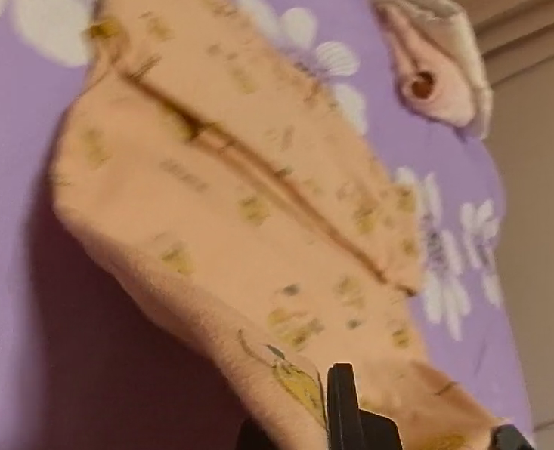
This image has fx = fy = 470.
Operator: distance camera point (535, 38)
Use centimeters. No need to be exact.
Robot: 142 centimeters.
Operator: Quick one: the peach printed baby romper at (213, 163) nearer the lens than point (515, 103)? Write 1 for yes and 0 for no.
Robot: 1
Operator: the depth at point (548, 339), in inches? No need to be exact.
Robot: 43 inches, roughly.
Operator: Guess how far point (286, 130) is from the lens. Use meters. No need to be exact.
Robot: The camera is 0.37 meters from point (286, 130).
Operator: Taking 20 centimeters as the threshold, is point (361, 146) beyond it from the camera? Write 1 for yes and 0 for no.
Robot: 1
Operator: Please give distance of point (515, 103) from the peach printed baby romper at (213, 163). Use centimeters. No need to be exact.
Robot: Best guess: 156 centimeters.
